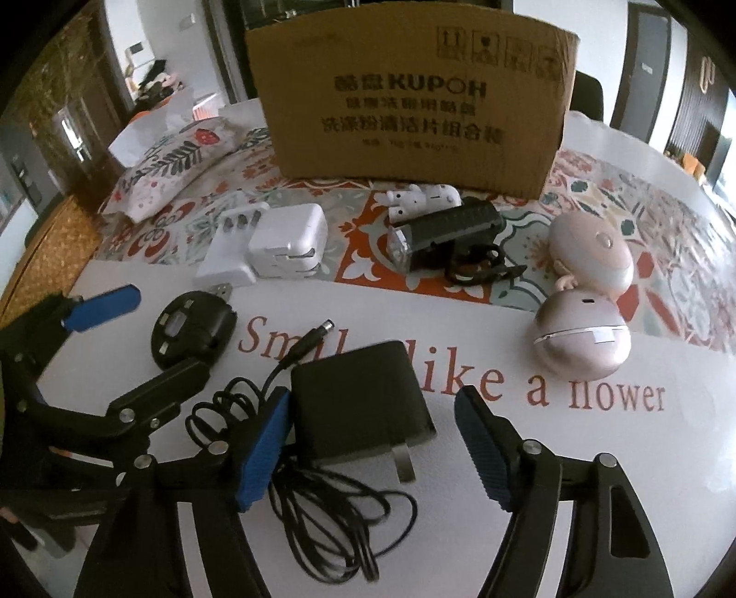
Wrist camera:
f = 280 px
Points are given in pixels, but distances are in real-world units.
[INFO] pixel [389, 296] to pixel [454, 109] straight line: 13.6 centimetres
[INFO] pixel [187, 297] to pixel [299, 464] straight line: 11.6 centimetres
[INFO] pixel [585, 171] to pixel [531, 329] straight line: 26.1 centimetres
[INFO] viewer distance to pixel [585, 171]: 23.2 centimetres
[INFO] lens-to-pixel [454, 109] distance: 14.7 centimetres
[INFO] viewer distance to pixel [449, 388]: 12.9 centimetres
[INFO] camera range to pixel [389, 296]: 16.0 centimetres
[INFO] how much farther pixel [187, 297] is than pixel [299, 464]: 4.4 centimetres
